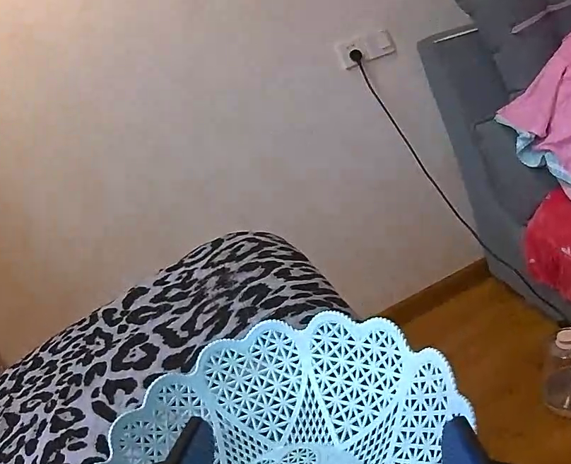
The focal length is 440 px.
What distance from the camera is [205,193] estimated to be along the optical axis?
4.200ft

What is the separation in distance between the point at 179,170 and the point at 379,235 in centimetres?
65.8

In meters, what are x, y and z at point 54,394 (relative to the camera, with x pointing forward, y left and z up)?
(0.444, 0.285, -0.180)

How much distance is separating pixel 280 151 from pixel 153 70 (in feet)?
1.49

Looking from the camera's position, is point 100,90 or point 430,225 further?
point 430,225

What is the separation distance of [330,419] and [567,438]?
891 mm

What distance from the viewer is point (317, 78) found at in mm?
1254

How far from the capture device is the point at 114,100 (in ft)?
3.86

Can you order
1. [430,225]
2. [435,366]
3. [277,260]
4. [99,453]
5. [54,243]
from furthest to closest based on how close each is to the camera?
1. [430,225]
2. [54,243]
3. [277,260]
4. [99,453]
5. [435,366]

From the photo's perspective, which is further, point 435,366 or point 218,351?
point 218,351

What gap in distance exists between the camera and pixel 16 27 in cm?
105.5

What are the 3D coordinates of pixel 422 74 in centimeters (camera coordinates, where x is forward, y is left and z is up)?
(129.0, -42.1, 52.1)

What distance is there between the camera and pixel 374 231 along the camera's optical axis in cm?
138.3

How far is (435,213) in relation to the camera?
139.7cm

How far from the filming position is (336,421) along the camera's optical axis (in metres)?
0.23

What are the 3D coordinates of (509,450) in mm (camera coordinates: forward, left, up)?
(823, -527, -496)

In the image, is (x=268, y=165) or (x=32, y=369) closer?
(x=32, y=369)

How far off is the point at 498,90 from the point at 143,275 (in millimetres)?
1232

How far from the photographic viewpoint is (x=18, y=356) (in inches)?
50.79

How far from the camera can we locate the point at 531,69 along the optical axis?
1.07 m

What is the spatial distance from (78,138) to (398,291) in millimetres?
1150

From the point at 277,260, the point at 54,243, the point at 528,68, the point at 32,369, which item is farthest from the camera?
the point at 54,243

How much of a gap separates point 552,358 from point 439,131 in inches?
31.63
